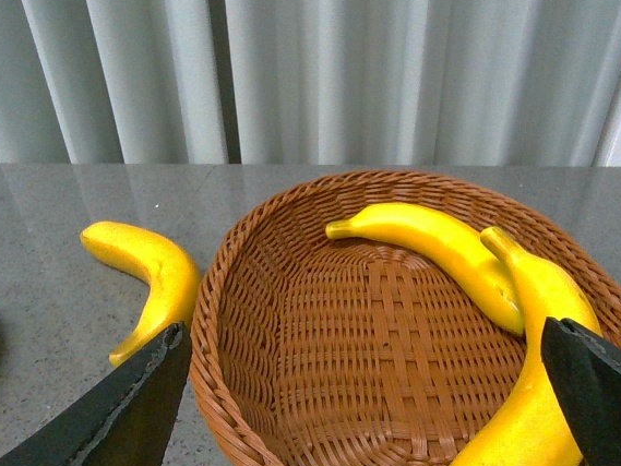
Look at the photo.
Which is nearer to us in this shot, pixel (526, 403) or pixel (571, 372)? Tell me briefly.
Pixel (571, 372).
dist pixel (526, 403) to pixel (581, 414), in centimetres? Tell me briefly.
Close to 12.6 cm.
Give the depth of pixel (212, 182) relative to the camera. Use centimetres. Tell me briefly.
57.3 cm from the camera.
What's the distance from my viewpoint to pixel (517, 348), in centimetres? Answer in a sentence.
It's 29.3 cm away.
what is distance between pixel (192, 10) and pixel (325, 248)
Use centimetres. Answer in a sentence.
I'd say 35.6 cm.
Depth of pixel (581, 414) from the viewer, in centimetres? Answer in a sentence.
That's 8.7 cm.
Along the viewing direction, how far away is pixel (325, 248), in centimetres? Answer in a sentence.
It's 40.3 cm away.
